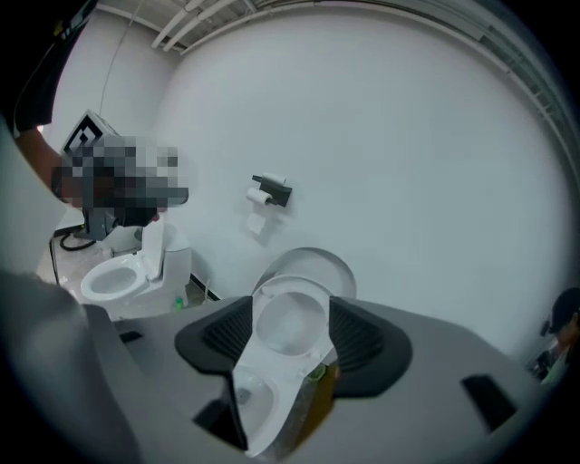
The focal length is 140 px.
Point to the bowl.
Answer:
(256, 399)

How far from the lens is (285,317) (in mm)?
491

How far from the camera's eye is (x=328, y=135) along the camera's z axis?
49.9 centimetres

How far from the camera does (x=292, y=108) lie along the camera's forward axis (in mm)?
522

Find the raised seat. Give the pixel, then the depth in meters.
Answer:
(292, 317), 0.485 meters

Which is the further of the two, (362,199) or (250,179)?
(250,179)

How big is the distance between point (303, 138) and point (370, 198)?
0.387 meters

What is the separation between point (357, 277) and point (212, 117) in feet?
4.254

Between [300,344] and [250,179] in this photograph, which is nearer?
[300,344]

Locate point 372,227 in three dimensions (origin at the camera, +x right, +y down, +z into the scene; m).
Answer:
(0.339, -0.012, 0.510)

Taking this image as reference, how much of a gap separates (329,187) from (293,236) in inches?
10.92

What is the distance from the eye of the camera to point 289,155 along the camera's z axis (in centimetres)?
57.8

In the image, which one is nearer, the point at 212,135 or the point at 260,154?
the point at 260,154

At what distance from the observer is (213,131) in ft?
2.346

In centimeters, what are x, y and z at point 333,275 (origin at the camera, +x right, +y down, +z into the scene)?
(14.9, 15.8, 44.1)

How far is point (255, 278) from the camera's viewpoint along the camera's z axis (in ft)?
2.622

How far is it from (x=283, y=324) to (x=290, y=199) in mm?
545

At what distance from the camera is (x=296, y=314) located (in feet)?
1.572

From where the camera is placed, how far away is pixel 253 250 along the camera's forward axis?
76.0cm

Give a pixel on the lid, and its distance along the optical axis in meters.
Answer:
(316, 264), 0.453 meters
